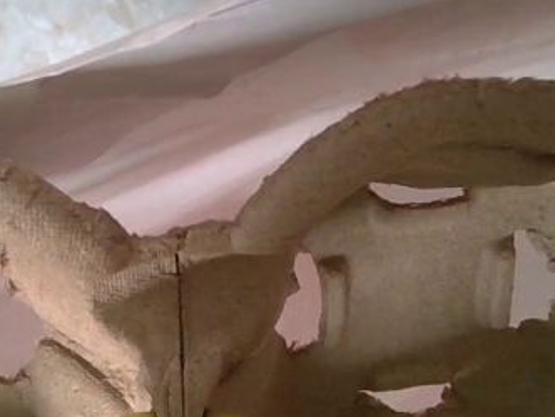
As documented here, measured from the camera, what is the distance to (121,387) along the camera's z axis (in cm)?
10.0

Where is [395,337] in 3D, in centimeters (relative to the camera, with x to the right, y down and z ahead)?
(2.2, 2.5, 13.2)

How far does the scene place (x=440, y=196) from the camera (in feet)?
0.39

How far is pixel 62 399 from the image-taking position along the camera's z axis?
112 mm

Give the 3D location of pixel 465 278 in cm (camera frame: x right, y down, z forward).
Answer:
(3.5, 1.3, 12.9)

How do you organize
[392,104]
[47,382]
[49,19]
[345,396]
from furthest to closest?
[49,19], [345,396], [47,382], [392,104]

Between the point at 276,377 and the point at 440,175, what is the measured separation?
0.150 feet

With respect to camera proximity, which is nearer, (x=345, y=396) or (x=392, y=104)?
(x=392, y=104)

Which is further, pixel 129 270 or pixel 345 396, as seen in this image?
pixel 345 396

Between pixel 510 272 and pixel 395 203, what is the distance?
0.03 metres

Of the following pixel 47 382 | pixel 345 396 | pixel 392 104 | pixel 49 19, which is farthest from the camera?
pixel 49 19

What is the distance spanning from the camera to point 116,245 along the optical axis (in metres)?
0.09

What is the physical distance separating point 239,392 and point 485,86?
0.190 feet

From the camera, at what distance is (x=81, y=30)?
0.45m

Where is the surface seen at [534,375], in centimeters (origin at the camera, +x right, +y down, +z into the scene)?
(5.1, 3.4, 14.1)

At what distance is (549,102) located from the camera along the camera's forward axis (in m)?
0.09

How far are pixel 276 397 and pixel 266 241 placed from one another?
0.04 m

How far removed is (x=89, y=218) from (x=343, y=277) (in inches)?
2.10

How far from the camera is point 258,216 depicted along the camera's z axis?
0.09 m

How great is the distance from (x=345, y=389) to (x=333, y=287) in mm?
24

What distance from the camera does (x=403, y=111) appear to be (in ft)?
0.28

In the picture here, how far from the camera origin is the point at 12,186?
78 mm

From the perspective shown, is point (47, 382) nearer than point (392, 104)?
No
